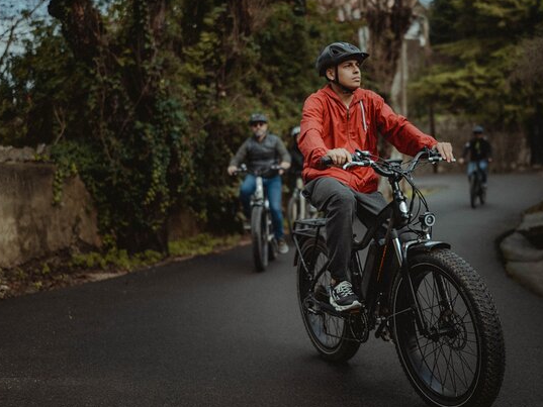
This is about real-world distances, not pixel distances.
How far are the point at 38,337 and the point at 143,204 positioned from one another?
4.70 m

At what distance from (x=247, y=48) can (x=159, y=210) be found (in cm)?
476

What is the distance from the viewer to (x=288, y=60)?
15.9 metres

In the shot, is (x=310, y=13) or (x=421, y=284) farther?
(x=310, y=13)

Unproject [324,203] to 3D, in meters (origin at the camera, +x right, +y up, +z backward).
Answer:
(0.33, 0.00, -4.41)

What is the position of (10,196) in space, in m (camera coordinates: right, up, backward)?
(-3.24, 0.09, -8.85)

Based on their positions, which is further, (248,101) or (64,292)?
(248,101)

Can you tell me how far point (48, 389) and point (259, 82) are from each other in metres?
11.0

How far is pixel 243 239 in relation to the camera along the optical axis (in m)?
13.5

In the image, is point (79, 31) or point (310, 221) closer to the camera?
point (310, 221)

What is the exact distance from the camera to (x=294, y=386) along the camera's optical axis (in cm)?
449

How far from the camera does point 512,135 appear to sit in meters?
35.0

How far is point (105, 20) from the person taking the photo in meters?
10.4

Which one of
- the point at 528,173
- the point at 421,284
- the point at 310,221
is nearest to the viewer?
the point at 421,284

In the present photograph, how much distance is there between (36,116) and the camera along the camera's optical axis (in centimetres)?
1099

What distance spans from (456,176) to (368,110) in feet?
98.1

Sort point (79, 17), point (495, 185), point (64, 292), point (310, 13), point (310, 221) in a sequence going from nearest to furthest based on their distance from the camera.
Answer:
point (310, 221) → point (64, 292) → point (79, 17) → point (310, 13) → point (495, 185)

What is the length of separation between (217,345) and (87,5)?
6159 mm

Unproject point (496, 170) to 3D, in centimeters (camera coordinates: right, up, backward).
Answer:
(1142, 169, -3529)

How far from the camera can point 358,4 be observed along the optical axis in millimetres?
20692

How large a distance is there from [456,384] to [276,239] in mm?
6772

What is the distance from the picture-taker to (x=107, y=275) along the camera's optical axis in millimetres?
9654

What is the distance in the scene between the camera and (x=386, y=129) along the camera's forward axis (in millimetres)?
4735
